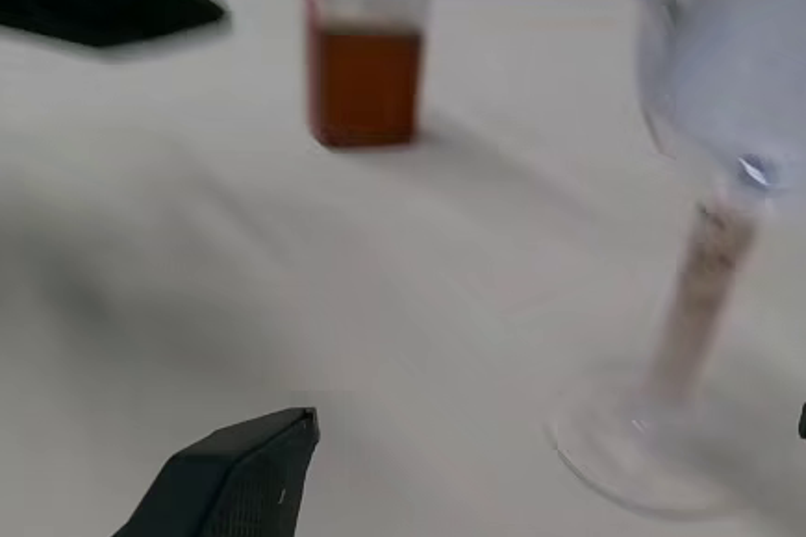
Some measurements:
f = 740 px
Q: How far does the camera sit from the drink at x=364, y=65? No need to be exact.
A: ~0.37m
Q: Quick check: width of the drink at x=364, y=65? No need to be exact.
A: ~0.06m
